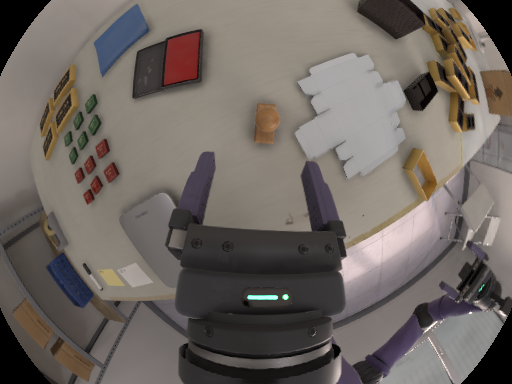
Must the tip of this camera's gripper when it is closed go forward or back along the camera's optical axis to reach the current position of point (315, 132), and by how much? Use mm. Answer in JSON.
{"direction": "forward", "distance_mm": 125}

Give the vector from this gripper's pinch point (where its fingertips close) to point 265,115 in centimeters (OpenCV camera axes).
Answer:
(0.8, -6.7, 5.3)

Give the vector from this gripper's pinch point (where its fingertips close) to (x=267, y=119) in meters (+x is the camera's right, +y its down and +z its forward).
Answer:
(0.010, -0.061, 0.054)

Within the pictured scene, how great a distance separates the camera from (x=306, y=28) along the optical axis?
0.195m

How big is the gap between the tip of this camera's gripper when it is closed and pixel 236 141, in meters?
0.151

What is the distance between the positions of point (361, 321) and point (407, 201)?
2.272 m

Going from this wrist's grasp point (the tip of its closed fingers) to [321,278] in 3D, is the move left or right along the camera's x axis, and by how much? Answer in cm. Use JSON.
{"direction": "right", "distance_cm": 2.3}

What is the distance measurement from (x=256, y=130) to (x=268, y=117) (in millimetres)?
63

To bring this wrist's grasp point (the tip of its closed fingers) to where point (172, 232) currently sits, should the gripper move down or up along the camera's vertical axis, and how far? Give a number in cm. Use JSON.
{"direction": "down", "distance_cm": 4.1}

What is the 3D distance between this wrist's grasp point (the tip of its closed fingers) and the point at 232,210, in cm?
18.5

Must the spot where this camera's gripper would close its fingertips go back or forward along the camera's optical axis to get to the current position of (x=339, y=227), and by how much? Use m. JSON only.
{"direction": "back", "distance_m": 0.042}

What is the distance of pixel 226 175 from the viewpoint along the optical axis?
28.0 centimetres

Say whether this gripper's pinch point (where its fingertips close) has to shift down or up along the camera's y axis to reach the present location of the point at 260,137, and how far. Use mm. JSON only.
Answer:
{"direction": "up", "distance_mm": 60}

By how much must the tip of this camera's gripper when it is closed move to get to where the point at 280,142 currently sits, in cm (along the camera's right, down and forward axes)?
(3.6, -5.8, 13.5)

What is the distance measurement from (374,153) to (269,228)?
250 mm

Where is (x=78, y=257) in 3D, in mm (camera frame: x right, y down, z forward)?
(-711, 262, 369)

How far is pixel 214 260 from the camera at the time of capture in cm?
6.1

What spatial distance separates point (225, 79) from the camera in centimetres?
23.1

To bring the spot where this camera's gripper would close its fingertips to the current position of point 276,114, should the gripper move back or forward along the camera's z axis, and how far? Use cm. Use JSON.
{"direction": "forward", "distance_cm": 5.6}

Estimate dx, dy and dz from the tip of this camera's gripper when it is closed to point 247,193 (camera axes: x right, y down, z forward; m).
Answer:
(-0.018, 0.024, 0.161)
